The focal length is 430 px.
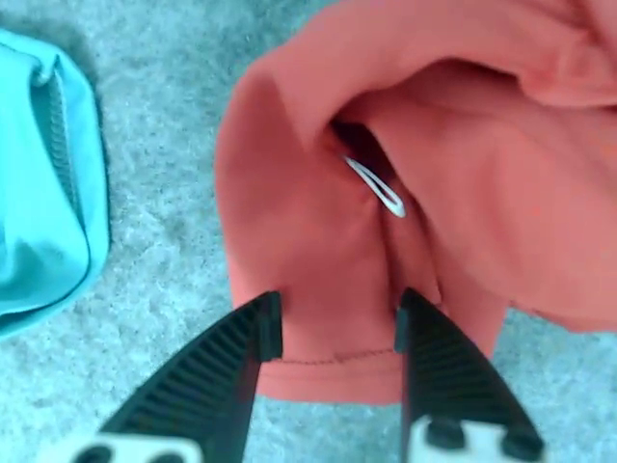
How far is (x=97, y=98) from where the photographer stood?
141 millimetres

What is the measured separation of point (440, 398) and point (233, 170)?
71 mm

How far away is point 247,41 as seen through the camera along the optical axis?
13.6 cm

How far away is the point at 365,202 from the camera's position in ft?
0.397

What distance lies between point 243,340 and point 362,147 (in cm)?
5.9

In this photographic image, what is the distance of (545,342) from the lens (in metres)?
0.161

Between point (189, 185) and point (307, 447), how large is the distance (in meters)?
0.113

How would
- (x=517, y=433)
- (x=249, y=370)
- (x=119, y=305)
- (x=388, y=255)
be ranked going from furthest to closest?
(x=119, y=305) > (x=388, y=255) > (x=249, y=370) > (x=517, y=433)

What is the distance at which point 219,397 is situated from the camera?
3.50 inches

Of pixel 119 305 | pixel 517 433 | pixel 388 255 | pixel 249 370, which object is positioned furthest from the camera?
pixel 119 305

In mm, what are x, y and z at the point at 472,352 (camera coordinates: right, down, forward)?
(37, 27, 98)

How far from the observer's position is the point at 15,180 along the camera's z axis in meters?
0.133

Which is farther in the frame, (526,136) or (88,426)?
(88,426)

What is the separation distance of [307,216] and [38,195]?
0.084m

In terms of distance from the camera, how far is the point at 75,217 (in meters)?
0.143

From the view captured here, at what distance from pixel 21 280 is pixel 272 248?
3.32 inches

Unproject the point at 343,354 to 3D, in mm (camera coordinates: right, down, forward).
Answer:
(11, 37, 131)

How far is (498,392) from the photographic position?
86 millimetres

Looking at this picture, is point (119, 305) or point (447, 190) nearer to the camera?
point (447, 190)

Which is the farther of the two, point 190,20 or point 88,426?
point 88,426

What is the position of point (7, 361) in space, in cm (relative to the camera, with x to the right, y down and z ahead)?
(-11.6, 5.0, 16.8)

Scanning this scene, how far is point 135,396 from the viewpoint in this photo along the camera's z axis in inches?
3.46

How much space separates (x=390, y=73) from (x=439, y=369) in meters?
0.061
